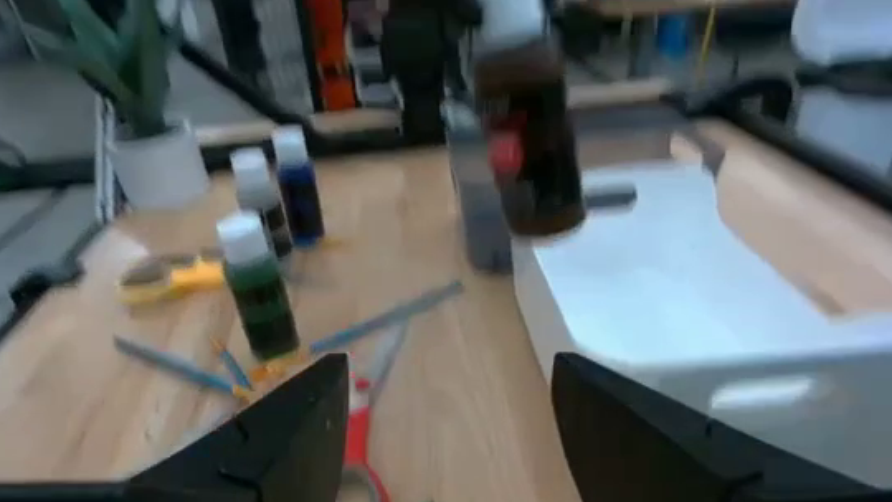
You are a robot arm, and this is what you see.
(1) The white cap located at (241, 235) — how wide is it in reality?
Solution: 2.6 cm.
